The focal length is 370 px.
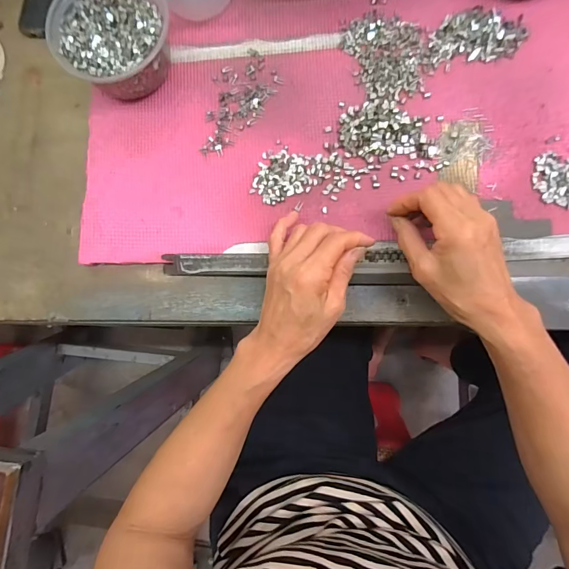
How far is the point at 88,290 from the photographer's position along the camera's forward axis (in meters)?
0.384

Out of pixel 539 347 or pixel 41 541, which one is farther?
pixel 41 541

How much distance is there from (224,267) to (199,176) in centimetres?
10.1

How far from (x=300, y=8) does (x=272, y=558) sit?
0.516 m

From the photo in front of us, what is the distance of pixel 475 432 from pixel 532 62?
47.0 centimetres

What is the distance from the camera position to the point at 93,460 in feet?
1.840

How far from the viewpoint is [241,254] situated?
36.0cm

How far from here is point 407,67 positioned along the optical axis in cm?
38.9

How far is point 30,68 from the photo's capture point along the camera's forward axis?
1.398 ft

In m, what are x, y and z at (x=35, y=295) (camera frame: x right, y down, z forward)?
(-0.265, 0.012, 0.387)

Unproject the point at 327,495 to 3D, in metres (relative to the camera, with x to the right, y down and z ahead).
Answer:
(0.046, 0.232, 0.410)

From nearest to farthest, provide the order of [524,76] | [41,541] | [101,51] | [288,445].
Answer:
[101,51] < [524,76] < [288,445] < [41,541]

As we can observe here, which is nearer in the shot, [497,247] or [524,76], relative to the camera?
[497,247]

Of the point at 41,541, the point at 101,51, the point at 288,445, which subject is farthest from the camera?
the point at 41,541

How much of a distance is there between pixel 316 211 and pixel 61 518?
117.5cm

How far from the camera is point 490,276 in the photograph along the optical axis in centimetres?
28.5

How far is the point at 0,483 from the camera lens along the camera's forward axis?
1.291 ft

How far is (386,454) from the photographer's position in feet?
1.890

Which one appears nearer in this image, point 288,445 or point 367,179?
point 367,179

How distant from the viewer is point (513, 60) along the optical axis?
0.385 metres

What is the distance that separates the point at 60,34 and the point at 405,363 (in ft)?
3.205

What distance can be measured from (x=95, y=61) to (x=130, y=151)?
0.273ft

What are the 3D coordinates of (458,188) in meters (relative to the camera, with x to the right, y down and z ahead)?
(0.144, -0.080, 0.319)
